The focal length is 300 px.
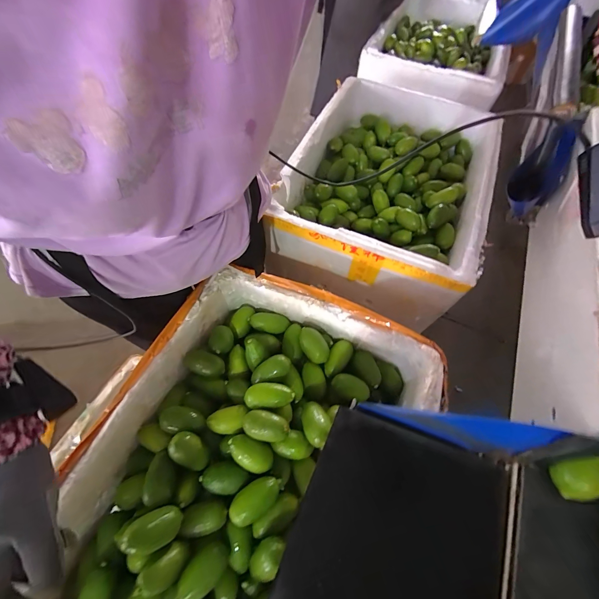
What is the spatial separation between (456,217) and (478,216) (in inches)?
6.12

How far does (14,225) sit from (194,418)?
14.99 inches

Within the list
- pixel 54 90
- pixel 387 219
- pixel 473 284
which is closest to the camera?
pixel 54 90

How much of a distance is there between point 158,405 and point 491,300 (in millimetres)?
1248

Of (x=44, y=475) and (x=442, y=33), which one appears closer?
(x=44, y=475)

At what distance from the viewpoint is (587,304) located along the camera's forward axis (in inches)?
9.87

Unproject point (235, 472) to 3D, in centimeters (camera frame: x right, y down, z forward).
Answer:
(-9.3, 25.4, 43.4)

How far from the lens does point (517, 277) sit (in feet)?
3.706

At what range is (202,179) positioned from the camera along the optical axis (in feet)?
0.736

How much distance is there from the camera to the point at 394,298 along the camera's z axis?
0.649 m

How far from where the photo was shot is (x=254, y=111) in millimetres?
196

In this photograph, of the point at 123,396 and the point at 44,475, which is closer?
the point at 44,475

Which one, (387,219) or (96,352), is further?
(96,352)

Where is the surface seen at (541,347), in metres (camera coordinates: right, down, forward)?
(0.269, 0.053, 0.330)

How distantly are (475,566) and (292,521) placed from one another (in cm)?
22.9

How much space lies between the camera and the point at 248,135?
0.681 ft

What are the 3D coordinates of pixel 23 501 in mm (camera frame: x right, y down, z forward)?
(-232, 170, 248)

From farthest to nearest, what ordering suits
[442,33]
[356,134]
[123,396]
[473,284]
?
[442,33], [356,134], [473,284], [123,396]

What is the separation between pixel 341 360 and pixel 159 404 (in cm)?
32.5

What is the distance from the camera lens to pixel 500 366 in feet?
3.714

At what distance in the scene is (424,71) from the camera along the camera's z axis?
0.918 metres

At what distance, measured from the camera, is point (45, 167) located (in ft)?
0.526

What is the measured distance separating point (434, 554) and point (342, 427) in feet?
0.532
